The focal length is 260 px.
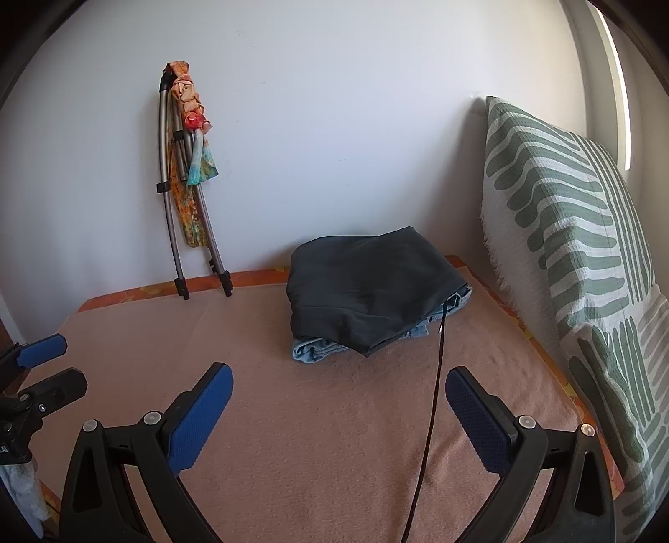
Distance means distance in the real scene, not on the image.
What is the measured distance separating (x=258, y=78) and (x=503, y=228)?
583 mm

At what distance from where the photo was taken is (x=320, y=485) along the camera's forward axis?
20.0 cm

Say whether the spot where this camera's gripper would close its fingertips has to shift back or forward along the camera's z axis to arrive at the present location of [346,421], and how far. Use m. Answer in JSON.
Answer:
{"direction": "forward", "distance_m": 0.138}

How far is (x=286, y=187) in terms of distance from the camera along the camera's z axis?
517 millimetres

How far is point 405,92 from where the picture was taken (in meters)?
0.420

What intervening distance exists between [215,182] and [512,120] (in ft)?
2.141

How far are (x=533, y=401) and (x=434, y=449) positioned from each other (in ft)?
0.521

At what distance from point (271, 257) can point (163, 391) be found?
0.386m

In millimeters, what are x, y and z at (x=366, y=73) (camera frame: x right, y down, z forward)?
(64, -440, 397)

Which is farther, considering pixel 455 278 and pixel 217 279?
pixel 217 279

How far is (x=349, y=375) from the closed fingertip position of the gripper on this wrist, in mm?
213

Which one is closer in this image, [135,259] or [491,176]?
[491,176]

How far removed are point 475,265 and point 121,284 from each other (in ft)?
3.369

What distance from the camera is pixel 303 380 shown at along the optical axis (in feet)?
1.058

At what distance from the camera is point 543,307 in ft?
1.127

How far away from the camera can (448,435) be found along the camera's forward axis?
0.769 ft

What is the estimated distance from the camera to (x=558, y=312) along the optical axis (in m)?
0.302

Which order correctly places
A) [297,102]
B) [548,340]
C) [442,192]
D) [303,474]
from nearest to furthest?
1. [303,474]
2. [548,340]
3. [297,102]
4. [442,192]

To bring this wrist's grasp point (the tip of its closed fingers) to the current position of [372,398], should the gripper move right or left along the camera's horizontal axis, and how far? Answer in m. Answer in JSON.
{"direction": "right", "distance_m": 0.044}

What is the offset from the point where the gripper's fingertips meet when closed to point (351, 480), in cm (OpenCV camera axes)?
(1.5, 15.5, 7.4)

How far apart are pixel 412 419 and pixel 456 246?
488 mm

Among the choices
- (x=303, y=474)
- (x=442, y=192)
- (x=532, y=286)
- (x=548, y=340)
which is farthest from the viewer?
(x=442, y=192)

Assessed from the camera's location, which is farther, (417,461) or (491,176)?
(491,176)

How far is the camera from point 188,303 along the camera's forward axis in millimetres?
495

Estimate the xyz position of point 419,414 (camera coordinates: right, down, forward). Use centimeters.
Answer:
(9.7, 14.9, 26.5)

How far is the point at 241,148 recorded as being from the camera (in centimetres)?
46.3

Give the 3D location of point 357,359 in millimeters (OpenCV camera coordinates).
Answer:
(30, 101, 351)
